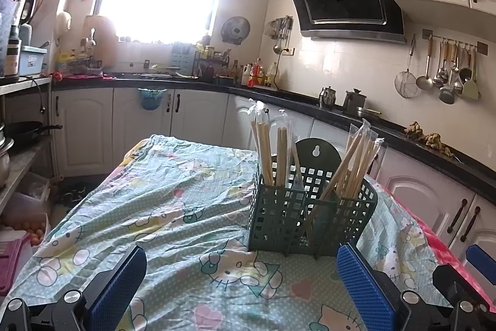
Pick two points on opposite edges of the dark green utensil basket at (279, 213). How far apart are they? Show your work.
Real size ≈ 13.5 cm
Edges: (307, 254), (318, 168)
Apparent size = √((318 - 307)² + (254 - 168)²) = 87 px
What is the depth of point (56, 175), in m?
1.197
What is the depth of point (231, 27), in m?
1.872
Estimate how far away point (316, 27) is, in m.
1.401
